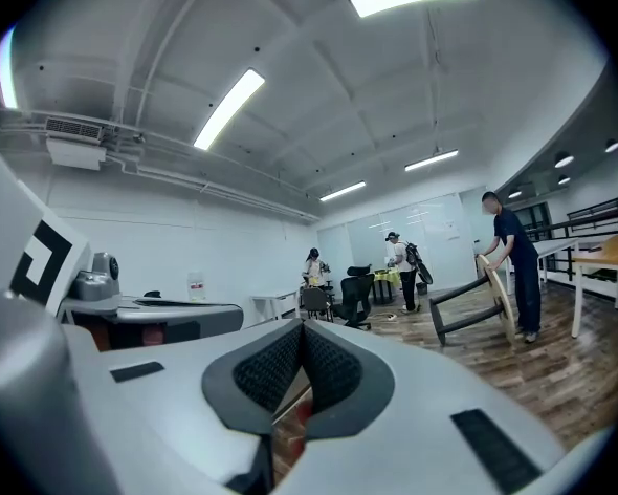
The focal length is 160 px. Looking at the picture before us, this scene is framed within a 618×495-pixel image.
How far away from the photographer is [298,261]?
4.528m

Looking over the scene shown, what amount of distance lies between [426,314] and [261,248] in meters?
3.568

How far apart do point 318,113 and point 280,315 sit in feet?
11.729

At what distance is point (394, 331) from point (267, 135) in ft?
12.980

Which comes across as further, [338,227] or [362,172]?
[338,227]

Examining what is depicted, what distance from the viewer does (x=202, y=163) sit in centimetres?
246.0

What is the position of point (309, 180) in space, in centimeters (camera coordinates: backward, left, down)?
(-422.8, -1.9, -185.1)

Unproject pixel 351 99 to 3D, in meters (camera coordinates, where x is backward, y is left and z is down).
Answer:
(-1.989, -0.707, -2.416)

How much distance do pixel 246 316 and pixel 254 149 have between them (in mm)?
3392

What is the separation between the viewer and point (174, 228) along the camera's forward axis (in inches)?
83.59

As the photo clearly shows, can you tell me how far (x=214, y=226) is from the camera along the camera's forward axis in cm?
272.7

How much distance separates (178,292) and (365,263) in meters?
4.353

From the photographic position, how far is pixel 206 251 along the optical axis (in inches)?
99.73

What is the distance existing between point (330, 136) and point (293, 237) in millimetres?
2763

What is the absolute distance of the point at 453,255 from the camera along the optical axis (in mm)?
3197

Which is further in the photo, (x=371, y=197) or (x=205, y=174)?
(x=371, y=197)

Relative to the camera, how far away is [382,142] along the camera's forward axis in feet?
10.022

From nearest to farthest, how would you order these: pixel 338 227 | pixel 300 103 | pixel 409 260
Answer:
pixel 300 103
pixel 409 260
pixel 338 227

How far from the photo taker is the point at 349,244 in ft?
15.422

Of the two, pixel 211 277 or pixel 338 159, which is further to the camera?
pixel 338 159

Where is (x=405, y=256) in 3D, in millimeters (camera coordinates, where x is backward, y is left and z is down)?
(-2805, -1865, 175)

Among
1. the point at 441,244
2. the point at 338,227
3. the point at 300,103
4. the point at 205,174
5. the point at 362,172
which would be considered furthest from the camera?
the point at 338,227

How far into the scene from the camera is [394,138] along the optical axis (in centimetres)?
292.1
